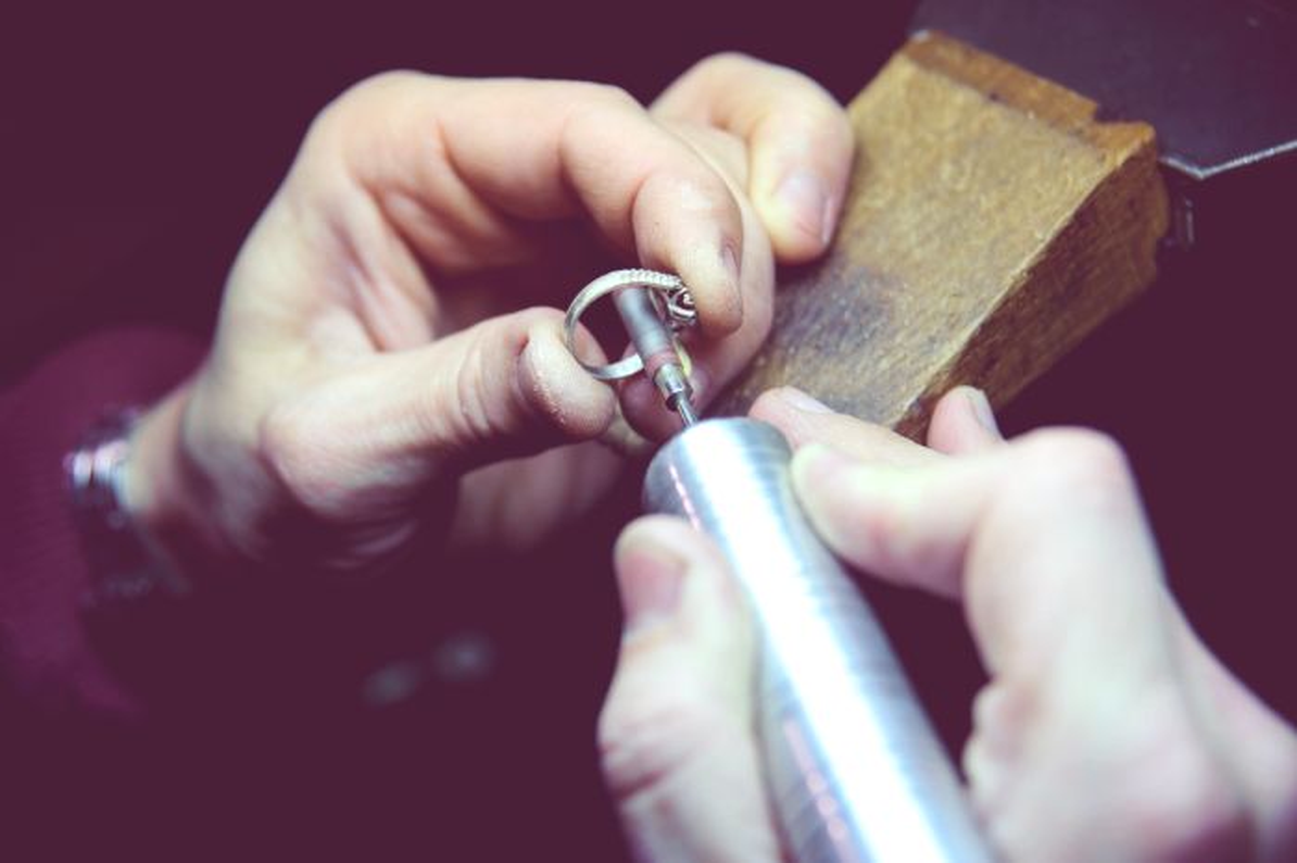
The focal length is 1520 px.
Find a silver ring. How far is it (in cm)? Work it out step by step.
Position in the image: (616, 284)
Opposite edges: (567, 349), (679, 280)
Size in the image = √((679 − 567)² + (349 − 280)²) = 132 px
Actual size ≈ 2.1 cm
Depth = focal length × actual size / size in the image = 1520 × 2.1 / 132 = 24.2 cm
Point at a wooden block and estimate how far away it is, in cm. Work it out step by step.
Position in the image: (966, 241)
Opposite edges: (725, 412), (1095, 108)
Size in the image = √((1095 − 725)² + (412 − 108)²) = 479 px
Actual size ≈ 8.4 cm
Depth = focal length × actual size / size in the image = 1520 × 8.4 / 479 = 26.7 cm
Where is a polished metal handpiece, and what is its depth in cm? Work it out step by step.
Position in the image: (801, 621)
Opposite edges: (623, 271), (912, 860)
Size in the image = √((912 − 623)² + (860 − 271)²) = 656 px
Actual size ≈ 8.8 cm
Depth = focal length × actual size / size in the image = 1520 × 8.8 / 656 = 20.4 cm
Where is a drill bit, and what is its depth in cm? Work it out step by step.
Position in the image: (656, 350)
Opposite edges: (627, 287), (692, 425)
Size in the image = √((692 − 627)² + (425 − 287)²) = 153 px
Actual size ≈ 2.4 cm
Depth = focal length × actual size / size in the image = 1520 × 2.4 / 153 = 23.8 cm
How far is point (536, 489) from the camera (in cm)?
38.2
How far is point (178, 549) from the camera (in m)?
0.396
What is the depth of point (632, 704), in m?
0.207
